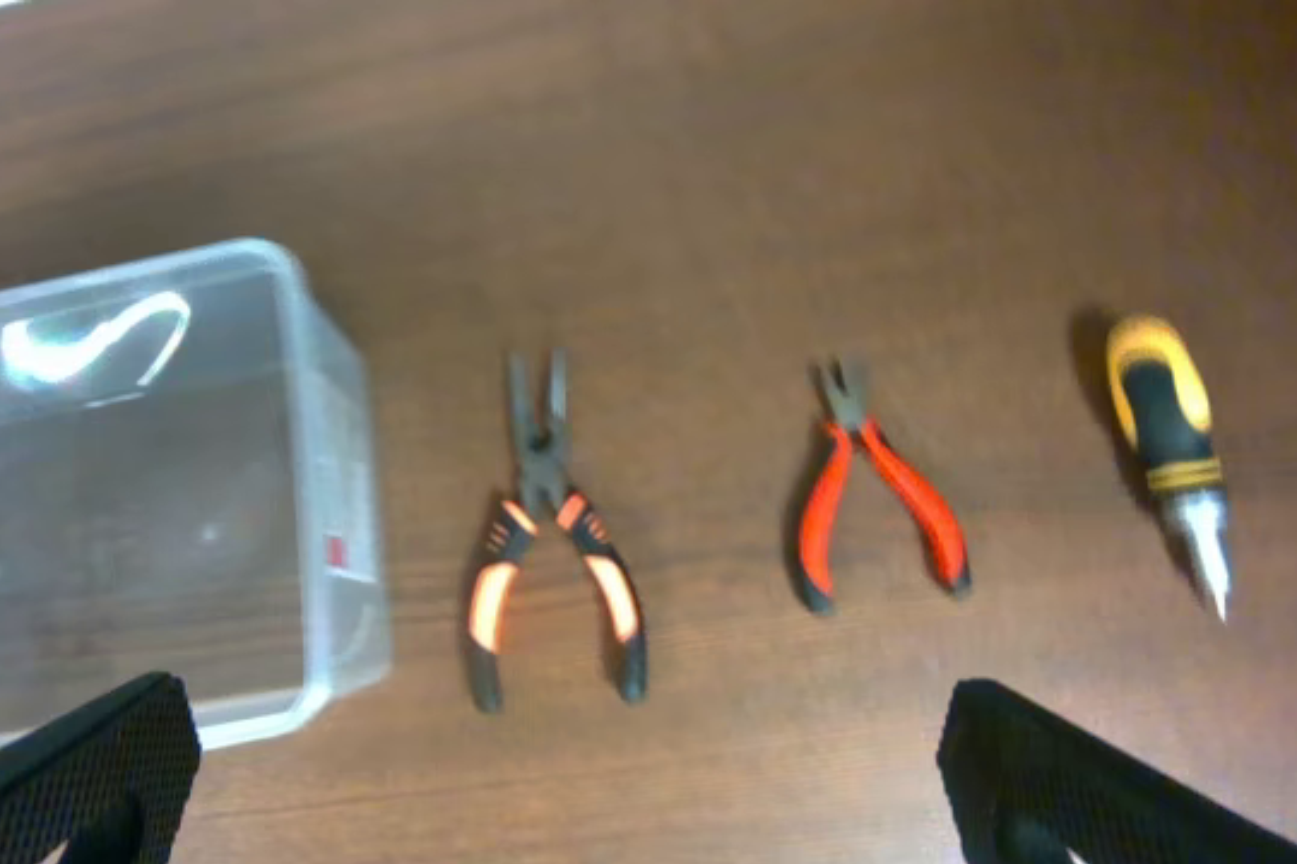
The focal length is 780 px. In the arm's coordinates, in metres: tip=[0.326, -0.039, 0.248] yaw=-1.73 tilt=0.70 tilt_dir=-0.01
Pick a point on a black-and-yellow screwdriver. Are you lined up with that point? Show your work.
Black-and-yellow screwdriver: at (1153, 374)
Going straight down, the gripper lands at: (638, 663)
Offset right in the image ≈ 0.212 m
Offset up in the image ≈ 0.115 m
Image right, in the arm's axes = (cos(yaw), sin(yaw)) = (cos(-1.73), sin(-1.73)) = (-0.159, -0.987)
Image up, in the arm's axes = (-sin(yaw), cos(yaw)) = (0.987, -0.159)
Move = offset right × image right + offset up × image up = 0.212 × (-0.159, -0.987) + 0.115 × (0.987, -0.159) = (0.080, -0.228) m
Goal = tip + move = (0.326, -0.039) + (0.080, -0.228) = (0.406, -0.267) m
Distance to move = √(0.080² + (-0.228)²) = 0.242 m
Lined up (within 0.02 m)? 0.242 ≥ 0.02, so no
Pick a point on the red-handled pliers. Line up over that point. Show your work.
Red-handled pliers: at (853, 432)
Going straight down, the gripper lands at: (638, 663)
Offset right in the image ≈ 0.096 m
Offset up in the image ≈ 0.100 m
Image right, in the arm's axes = (cos(yaw), sin(yaw)) = (cos(-1.73), sin(-1.73)) = (-0.159, -0.987)
Image up, in the arm's axes = (-sin(yaw), cos(yaw)) = (0.987, -0.159)
Move = offset right × image right + offset up × image up = 0.096 × (-0.159, -0.987) + 0.100 × (0.987, -0.159) = (0.083, -0.111) m
Goal = tip + move = (0.326, -0.039) + (0.083, -0.111) = (0.409, -0.150) m
Distance to move = √(0.083² + (-0.111)²) = 0.139 m
Lined up already (within 0.02 m)? 0.139 ≥ 0.02, so no
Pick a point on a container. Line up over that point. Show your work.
Container: at (87, 458)
Going straight down, the gripper lands at: (638, 663)
Offset right in the image ≈ -0.283 m
Offset up in the image ≈ 0.097 m
Image right, in the arm's axes = (cos(yaw), sin(yaw)) = (cos(-1.73), sin(-1.73)) = (-0.159, -0.987)
Image up, in the arm's axes = (-sin(yaw), cos(yaw)) = (0.987, -0.159)
Move = offset right × image right + offset up × image up = -0.283 × (-0.159, -0.987) + 0.097 × (0.987, -0.159) = (0.141, 0.264) m
Goal = tip + move = (0.326, -0.039) + (0.141, 0.264) = (0.467, 0.225) m
Distance to move = √(0.141² + 0.264²) = 0.299 m
Lined up already (within 0.02 m)? 0.299 ≥ 0.02, so no
